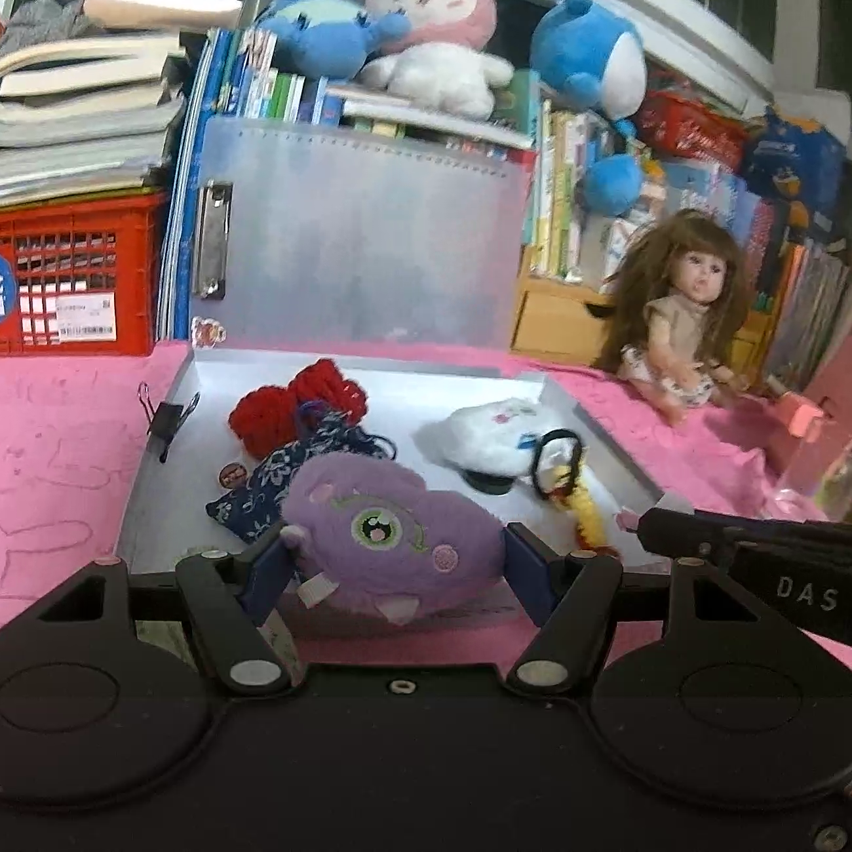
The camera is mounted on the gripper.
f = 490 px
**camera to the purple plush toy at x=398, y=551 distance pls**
0.13 meters.

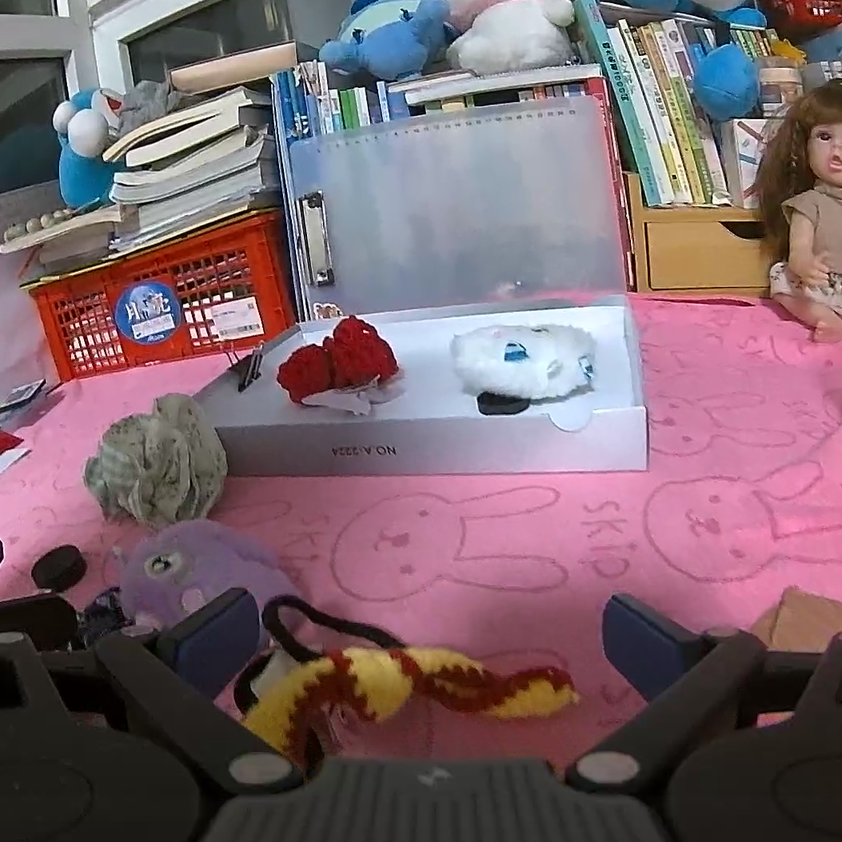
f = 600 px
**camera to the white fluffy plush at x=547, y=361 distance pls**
0.34 meters.

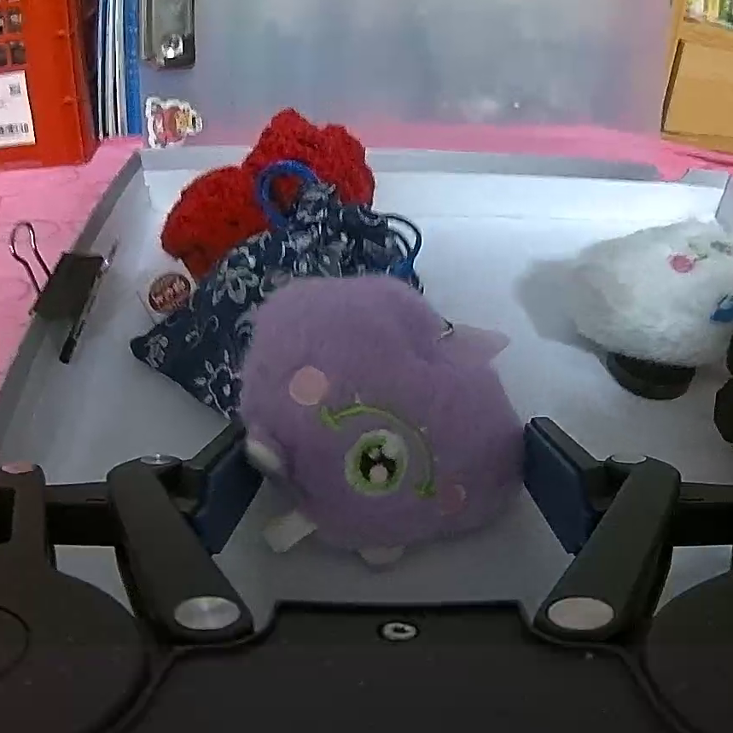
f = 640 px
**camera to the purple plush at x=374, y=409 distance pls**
0.14 meters.

